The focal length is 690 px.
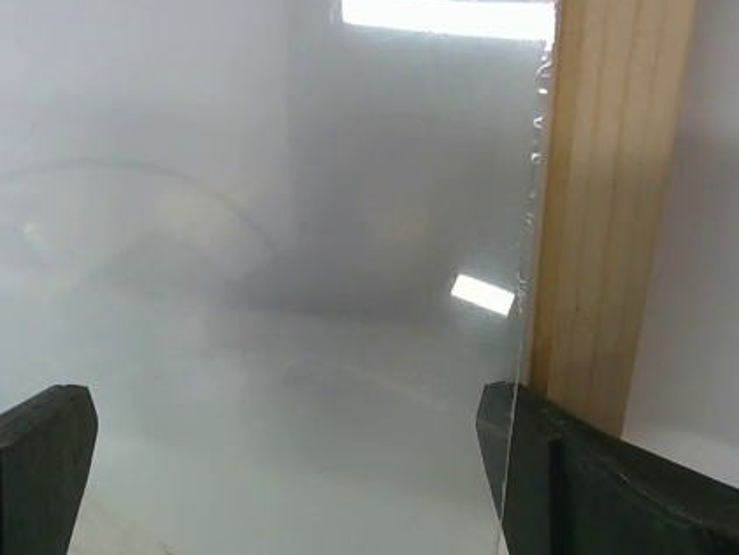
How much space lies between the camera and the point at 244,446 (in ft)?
0.640

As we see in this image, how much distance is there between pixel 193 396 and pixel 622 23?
0.462 feet

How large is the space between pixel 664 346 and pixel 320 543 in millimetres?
114

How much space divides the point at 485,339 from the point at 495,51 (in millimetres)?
62

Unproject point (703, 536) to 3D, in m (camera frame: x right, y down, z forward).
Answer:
(0.033, 0.026, 0.069)

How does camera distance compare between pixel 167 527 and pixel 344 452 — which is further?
pixel 167 527

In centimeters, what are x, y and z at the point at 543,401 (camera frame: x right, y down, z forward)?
(3.1, 2.3, 12.7)

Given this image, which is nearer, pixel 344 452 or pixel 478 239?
pixel 478 239

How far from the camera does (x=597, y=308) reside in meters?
0.130

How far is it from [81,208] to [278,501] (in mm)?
101

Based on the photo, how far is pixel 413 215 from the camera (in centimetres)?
15.1

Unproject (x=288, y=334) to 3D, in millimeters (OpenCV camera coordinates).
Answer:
(-21, 15, 174)

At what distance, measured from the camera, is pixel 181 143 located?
16.0 cm

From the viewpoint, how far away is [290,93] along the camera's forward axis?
14.8 cm

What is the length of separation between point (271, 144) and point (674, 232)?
8.5 cm

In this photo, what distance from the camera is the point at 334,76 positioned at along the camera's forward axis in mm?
143

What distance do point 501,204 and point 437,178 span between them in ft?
0.046

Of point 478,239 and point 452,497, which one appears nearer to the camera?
point 478,239

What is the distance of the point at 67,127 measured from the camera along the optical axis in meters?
0.167

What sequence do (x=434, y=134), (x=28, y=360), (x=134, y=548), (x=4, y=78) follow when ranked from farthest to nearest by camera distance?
(x=134, y=548), (x=28, y=360), (x=4, y=78), (x=434, y=134)

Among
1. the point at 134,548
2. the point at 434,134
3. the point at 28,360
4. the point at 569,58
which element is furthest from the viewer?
the point at 134,548

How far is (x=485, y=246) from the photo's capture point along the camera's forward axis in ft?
0.490

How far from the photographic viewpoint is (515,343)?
157 mm
